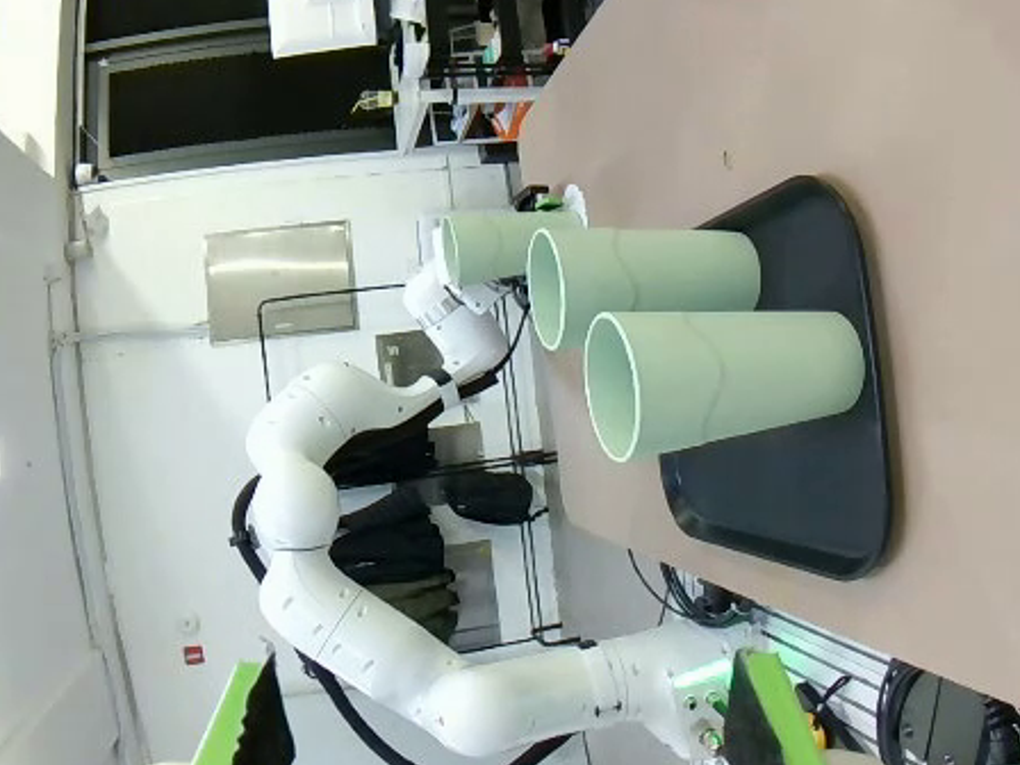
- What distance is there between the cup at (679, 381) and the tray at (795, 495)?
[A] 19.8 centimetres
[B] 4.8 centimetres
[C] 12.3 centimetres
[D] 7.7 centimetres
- A
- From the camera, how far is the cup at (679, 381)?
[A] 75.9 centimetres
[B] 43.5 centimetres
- B
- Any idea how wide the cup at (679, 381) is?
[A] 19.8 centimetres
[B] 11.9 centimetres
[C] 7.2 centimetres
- C
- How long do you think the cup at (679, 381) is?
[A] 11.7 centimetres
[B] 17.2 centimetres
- B
